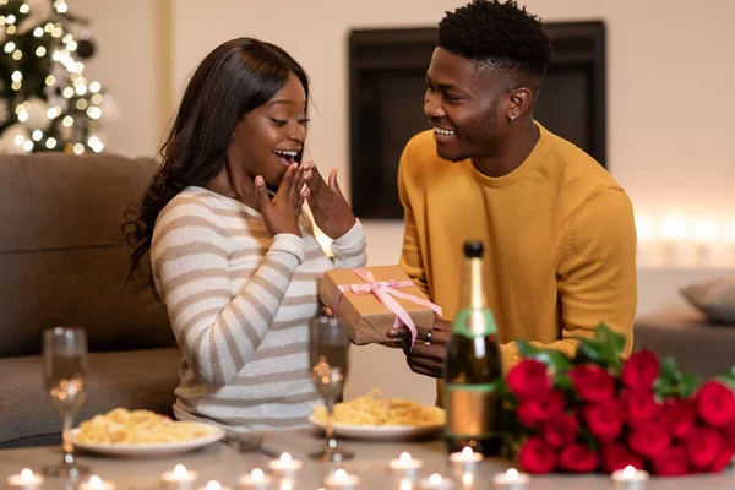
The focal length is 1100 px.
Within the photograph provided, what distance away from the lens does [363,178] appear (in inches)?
238

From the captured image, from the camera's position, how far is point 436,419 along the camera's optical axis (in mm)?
1690

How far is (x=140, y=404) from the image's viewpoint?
9.21 feet

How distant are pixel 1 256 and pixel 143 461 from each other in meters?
1.78

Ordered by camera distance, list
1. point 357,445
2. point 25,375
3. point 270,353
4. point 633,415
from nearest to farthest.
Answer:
1. point 633,415
2. point 357,445
3. point 270,353
4. point 25,375

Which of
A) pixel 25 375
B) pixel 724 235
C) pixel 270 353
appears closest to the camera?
pixel 270 353

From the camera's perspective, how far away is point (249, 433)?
1.72 metres

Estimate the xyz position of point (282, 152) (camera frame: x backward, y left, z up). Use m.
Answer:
(-2.21, 0.17, 0.19)

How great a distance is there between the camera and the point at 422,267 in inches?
103

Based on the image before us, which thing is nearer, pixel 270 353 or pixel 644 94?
pixel 270 353

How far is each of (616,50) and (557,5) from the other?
0.39 meters

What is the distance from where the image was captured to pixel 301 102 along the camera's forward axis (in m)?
2.25

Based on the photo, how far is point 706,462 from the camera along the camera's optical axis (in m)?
1.41

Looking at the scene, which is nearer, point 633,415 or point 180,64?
point 633,415

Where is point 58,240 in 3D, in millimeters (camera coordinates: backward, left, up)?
(-3227, 908, 13)

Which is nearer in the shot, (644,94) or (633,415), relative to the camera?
(633,415)

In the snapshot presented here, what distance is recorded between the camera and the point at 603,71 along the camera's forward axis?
5.66 meters

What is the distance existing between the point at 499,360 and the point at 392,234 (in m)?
4.42

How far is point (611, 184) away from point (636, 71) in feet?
11.4

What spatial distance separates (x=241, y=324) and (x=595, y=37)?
414 cm

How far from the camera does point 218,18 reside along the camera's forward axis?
610cm

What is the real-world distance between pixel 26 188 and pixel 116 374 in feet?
2.21

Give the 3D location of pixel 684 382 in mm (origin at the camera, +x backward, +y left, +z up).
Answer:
(-1440, -415, -181)
